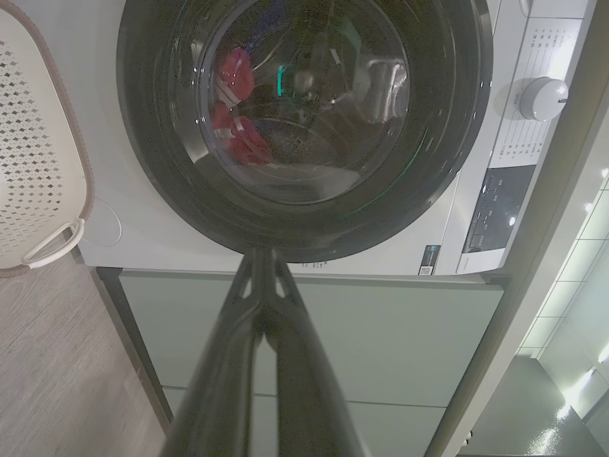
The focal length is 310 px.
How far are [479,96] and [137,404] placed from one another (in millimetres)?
1141

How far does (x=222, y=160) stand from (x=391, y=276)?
0.401 metres

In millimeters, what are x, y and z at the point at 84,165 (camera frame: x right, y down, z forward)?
(-359, -105, 476)

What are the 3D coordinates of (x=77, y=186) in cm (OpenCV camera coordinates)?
(-37.7, -7.1, 48.1)

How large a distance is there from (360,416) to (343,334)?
0.351 m

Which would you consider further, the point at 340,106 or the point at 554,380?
the point at 554,380

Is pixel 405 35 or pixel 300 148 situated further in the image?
pixel 300 148

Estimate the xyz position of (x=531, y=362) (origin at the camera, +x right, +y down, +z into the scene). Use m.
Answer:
(1.139, 0.672, 1.607)

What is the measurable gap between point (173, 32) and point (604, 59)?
0.587m

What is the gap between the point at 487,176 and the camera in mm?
533

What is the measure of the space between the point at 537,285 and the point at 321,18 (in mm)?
620

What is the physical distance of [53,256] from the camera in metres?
0.385

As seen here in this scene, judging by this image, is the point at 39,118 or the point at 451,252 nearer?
the point at 39,118

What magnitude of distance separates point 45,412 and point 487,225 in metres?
0.922

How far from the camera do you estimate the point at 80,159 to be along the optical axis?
471 millimetres

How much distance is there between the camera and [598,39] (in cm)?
44.6

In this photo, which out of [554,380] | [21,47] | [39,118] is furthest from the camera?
[554,380]

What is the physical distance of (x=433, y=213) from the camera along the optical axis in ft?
1.835

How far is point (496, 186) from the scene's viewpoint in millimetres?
544

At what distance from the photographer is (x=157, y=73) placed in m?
0.429

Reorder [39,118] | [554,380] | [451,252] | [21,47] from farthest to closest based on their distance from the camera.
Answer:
[554,380]
[451,252]
[39,118]
[21,47]

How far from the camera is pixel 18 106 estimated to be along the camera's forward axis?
1.390ft

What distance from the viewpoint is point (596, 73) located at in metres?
0.458
